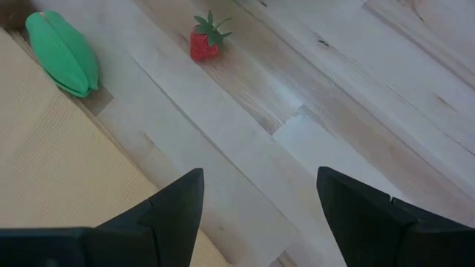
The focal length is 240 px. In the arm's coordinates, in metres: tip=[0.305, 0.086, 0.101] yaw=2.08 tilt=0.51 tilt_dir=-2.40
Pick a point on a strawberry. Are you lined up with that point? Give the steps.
Strawberry: pixel (206, 38)
Going straight down, the gripper lands at: (266, 171)
Offset right in the picture ≈ -0.054 m
Offset up in the picture ≈ 0.122 m
Picture right, in the arm's axes = (cos(yaw), sin(yaw)) = (cos(2.08), sin(2.08)) = (-0.487, 0.873)
Picture up, in the arm's axes = (-sin(yaw), cos(yaw)) = (-0.873, -0.487)
Move = offset right × picture right + offset up × picture up = -0.054 × (-0.487, 0.873) + 0.122 × (-0.873, -0.487) = (-0.080, -0.107) m
Target = tip + move = (0.305, 0.086) + (-0.080, -0.107) = (0.225, -0.021) m
Length of the move = √((-0.080)² + (-0.107)²) = 0.134 m
Lined up (within 0.02 m)? 0.134 ≥ 0.02, so no
